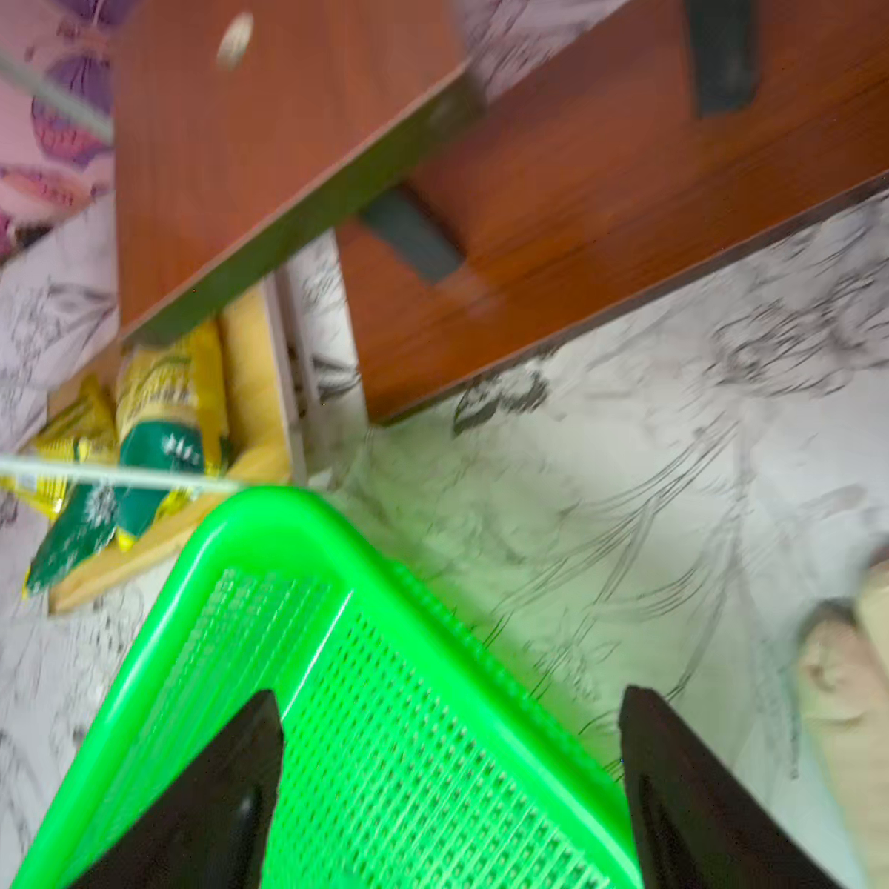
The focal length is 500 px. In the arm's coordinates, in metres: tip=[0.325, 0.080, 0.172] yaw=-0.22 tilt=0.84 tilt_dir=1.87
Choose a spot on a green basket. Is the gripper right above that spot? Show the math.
Green basket: pixel (438, 782)
Where the gripper would land: (624, 630)
Gap right in the picture ~ -0.100 m
Gap up in the picture ~ -0.076 m
Picture right, in the arm's axes = (cos(yaw), sin(yaw)) = (cos(-0.22), sin(-0.22)) = (0.976, -0.218)
Picture up, in the arm's axes = (-sin(yaw), cos(yaw)) = (0.218, 0.976)
Move = gap right * picture right + gap up * picture up = -0.100 * (0.976, -0.218) + (-0.076) * (0.218, 0.976) = (-0.114, -0.052) m
Goal = tip + move = (0.325, 0.080) + (-0.114, -0.052) = (0.211, 0.028) m
Length of the move = sqrt((-0.114)**2 + (-0.052)**2) = 0.125 m
Lined up (within 0.02 m)? 0.125 >= 0.02, so no
